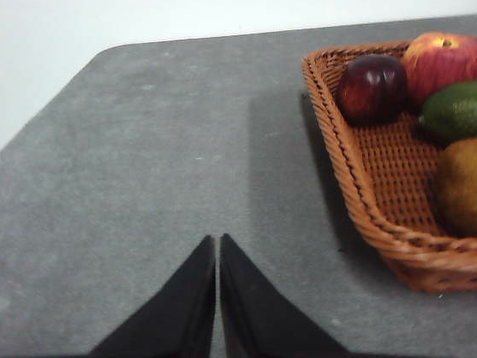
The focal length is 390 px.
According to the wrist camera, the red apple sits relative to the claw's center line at 2.6 cm up.
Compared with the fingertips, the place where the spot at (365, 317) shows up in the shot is lower.
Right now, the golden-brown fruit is 18.7 cm from the gripper tips.
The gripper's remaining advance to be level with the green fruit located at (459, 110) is 19.3 cm.
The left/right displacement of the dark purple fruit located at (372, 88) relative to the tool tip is 13.5 cm right.
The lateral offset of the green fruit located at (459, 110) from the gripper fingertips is 18.8 cm right.
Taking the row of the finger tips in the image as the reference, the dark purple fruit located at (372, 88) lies above it.
